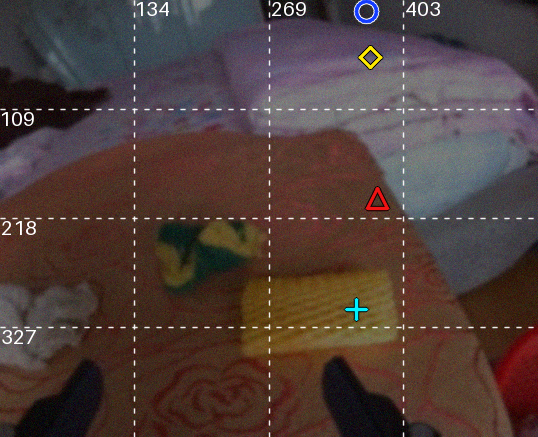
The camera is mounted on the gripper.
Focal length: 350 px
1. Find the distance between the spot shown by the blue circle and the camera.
3.049 m
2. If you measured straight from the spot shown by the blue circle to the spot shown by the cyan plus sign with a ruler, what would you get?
3.797 m
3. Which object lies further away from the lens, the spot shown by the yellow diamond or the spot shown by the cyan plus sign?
The spot shown by the yellow diamond
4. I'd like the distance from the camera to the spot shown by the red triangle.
0.264 m
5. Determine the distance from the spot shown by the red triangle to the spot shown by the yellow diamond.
0.622 m
